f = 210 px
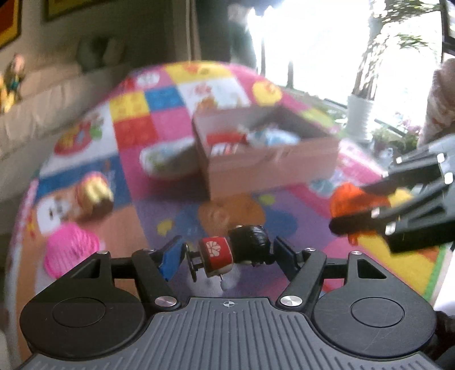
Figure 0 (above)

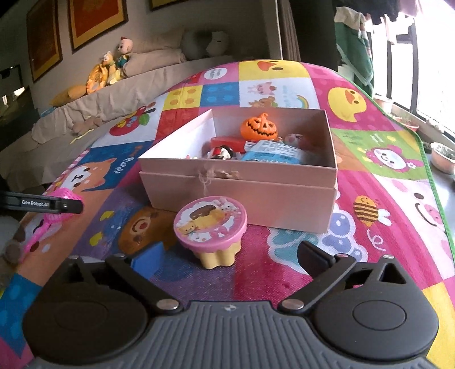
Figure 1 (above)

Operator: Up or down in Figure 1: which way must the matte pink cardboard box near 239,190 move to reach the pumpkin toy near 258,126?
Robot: up
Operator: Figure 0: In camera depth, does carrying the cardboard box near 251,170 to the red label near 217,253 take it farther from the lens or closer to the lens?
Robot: closer
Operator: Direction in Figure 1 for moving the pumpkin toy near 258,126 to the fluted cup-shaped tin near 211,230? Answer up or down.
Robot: down
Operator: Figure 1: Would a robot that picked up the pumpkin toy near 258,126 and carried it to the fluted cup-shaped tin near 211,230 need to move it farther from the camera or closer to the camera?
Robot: closer
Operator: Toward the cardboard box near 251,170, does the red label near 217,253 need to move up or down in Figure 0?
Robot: up
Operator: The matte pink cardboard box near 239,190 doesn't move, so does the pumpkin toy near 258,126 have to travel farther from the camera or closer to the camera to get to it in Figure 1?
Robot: closer
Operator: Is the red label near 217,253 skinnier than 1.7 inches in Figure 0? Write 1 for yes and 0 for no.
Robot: 1
